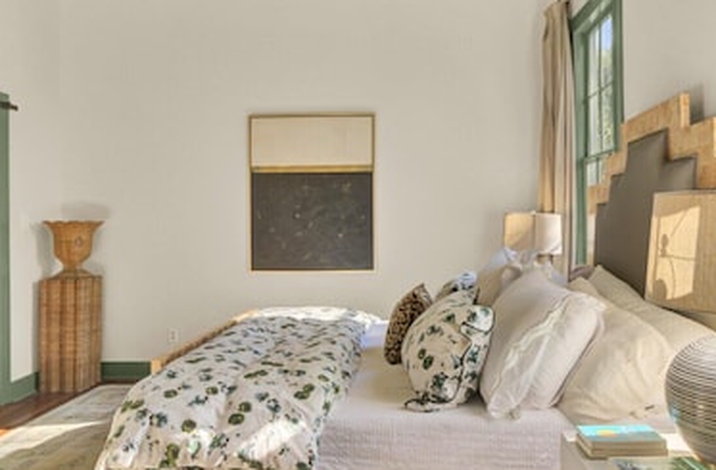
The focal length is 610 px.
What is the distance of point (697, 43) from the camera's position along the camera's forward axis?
2206 millimetres

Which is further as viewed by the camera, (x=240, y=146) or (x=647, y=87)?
(x=240, y=146)

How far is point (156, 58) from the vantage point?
486 centimetres

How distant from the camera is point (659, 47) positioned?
2.56m

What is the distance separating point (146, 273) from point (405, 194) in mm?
2060

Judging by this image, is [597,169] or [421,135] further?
[421,135]

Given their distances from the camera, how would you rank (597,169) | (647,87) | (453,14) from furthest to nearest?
(453,14), (597,169), (647,87)

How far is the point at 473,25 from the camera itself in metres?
4.56

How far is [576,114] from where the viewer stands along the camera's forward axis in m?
3.90

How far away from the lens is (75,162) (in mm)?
4926

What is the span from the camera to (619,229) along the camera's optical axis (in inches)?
101

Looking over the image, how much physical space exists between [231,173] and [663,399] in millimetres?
3745

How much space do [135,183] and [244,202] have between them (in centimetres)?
85

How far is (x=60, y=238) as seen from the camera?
4629mm

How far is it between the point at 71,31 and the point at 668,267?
489 centimetres

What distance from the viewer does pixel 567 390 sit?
1799 mm

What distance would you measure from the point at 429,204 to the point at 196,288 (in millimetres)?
1881

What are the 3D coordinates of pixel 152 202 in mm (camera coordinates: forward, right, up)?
(4860, -1536, 248)

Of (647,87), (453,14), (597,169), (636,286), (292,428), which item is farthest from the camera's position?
(453,14)

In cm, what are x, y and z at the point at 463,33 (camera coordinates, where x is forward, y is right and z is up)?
(457, 81, 153)

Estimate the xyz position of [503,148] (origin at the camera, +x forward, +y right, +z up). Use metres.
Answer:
(4.55, 1.12, 0.66)

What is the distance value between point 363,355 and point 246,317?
3.18 ft
